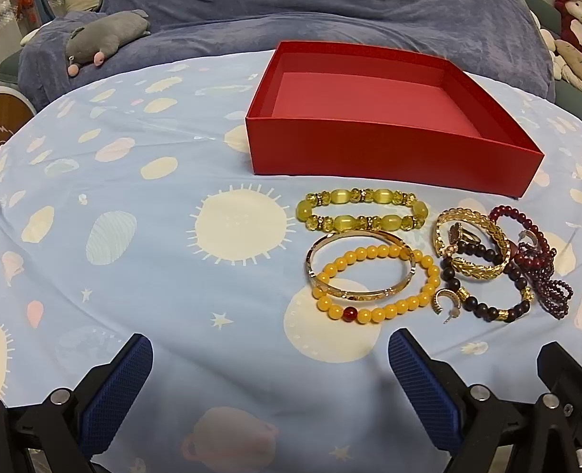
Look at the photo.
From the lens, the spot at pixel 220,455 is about 9.8 centimeters away.
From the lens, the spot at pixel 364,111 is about 28.7 centimeters away.
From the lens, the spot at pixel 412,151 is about 18.9 centimeters away.
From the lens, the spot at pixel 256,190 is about 20.9 centimeters away.
